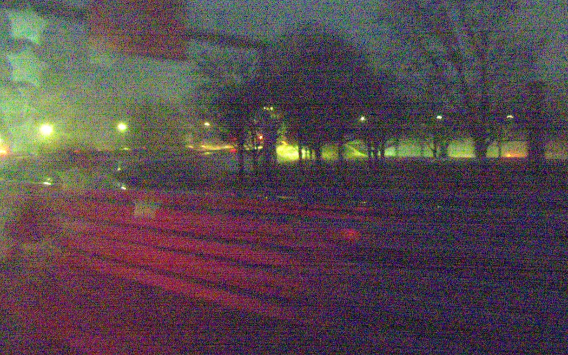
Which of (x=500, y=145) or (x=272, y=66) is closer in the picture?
(x=500, y=145)

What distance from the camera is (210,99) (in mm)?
36558

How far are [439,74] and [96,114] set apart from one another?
106 ft

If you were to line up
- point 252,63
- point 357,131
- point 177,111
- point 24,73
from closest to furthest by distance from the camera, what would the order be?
point 24,73 → point 357,131 → point 177,111 → point 252,63

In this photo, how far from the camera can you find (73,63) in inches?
595

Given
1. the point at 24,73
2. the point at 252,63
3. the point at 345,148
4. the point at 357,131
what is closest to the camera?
the point at 24,73

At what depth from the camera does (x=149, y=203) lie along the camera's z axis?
8.18 metres

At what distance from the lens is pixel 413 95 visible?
42.1 meters

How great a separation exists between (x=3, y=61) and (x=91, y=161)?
56725mm

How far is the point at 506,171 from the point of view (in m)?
50.6

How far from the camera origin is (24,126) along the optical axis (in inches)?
523

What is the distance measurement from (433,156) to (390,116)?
42331 millimetres

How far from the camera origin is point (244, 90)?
3955 centimetres

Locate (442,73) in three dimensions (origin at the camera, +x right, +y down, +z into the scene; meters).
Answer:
(11.76, -7.63, 35.72)

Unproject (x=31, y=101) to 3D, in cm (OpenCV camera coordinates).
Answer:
(-765, -223, 1328)

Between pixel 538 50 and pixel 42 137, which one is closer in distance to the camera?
pixel 42 137

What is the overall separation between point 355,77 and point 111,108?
15166 millimetres

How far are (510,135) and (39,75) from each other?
24.8m

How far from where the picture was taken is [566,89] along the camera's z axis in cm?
2682

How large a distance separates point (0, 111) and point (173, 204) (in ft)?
28.3

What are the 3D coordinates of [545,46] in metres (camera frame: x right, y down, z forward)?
(14.70, -7.26, 27.45)

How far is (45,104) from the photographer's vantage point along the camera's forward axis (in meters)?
13.4

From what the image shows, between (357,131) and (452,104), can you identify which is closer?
(357,131)
